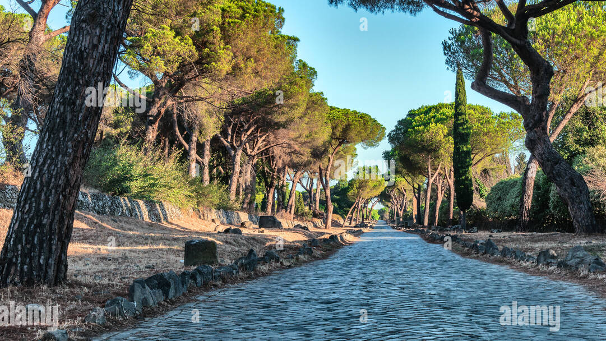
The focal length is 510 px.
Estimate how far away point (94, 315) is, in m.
5.469
